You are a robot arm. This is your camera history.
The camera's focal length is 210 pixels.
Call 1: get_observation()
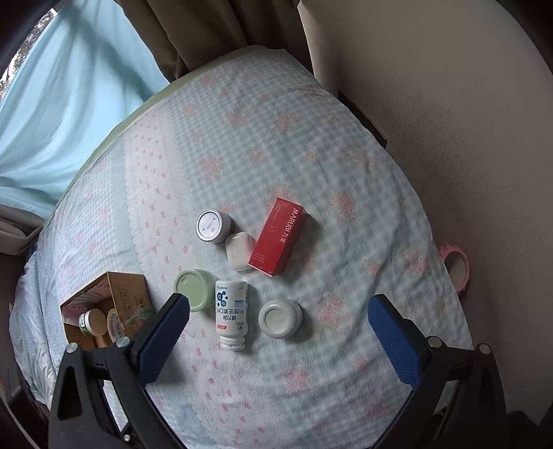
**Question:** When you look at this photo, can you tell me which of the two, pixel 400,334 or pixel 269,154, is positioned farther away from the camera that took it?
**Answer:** pixel 269,154

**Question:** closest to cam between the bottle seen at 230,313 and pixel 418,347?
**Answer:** pixel 418,347

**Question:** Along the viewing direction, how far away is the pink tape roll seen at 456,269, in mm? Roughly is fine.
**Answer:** 335

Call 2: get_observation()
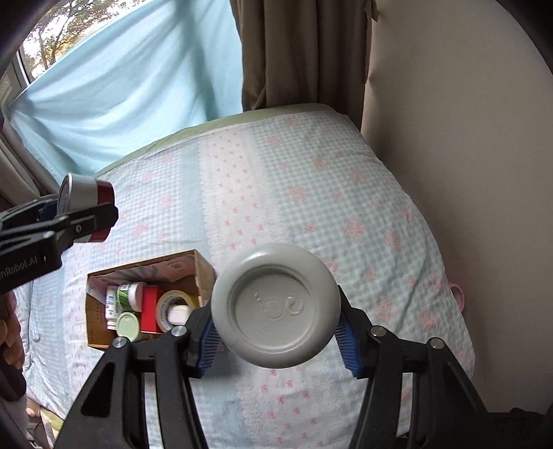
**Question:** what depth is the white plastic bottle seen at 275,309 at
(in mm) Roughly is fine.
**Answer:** 74

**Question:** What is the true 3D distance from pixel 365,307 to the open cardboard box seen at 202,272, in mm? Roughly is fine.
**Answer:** 316

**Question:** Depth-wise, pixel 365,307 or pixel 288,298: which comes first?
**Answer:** pixel 288,298

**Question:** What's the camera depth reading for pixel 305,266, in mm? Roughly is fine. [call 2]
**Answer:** 77

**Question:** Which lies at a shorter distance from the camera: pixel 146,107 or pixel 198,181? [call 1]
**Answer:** pixel 198,181

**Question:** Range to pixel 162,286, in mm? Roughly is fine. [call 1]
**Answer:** 360

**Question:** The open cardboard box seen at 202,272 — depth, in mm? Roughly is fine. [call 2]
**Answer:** 358

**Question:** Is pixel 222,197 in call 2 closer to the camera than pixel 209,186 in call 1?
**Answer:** No.

